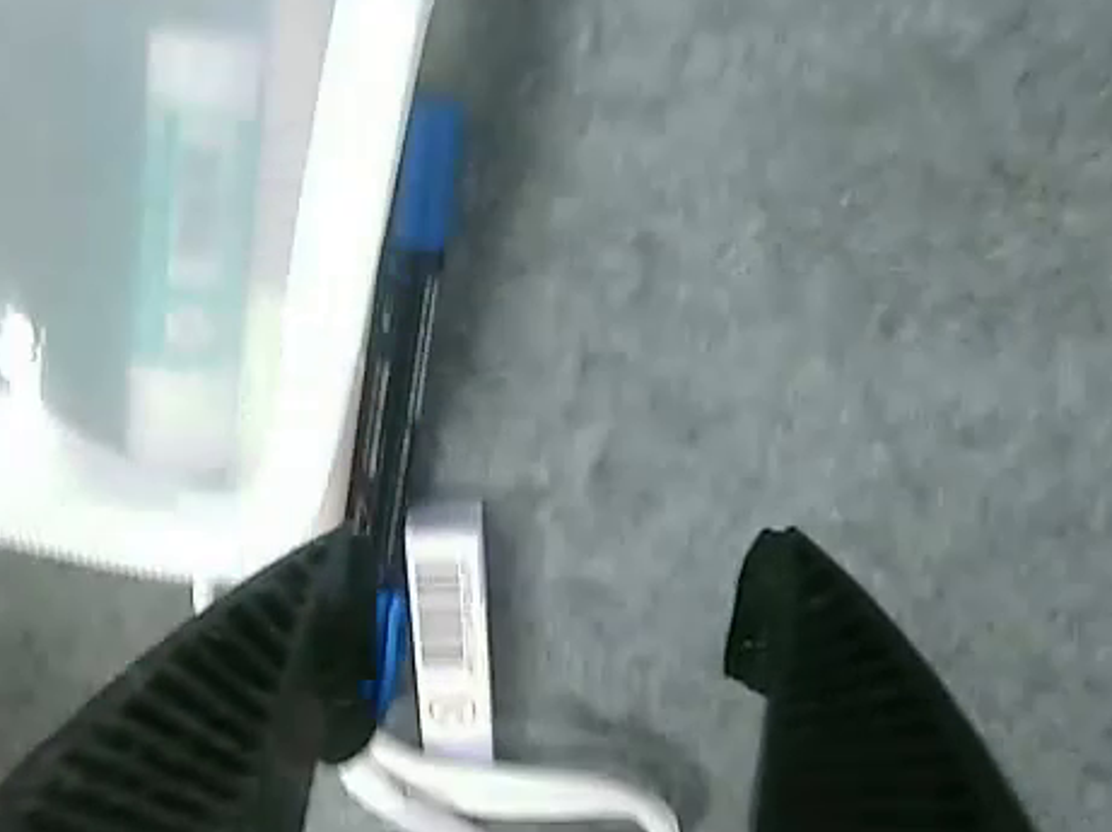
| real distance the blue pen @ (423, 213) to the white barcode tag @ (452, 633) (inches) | 3 |
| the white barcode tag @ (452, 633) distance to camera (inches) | 9 |
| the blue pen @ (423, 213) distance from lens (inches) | 8 |
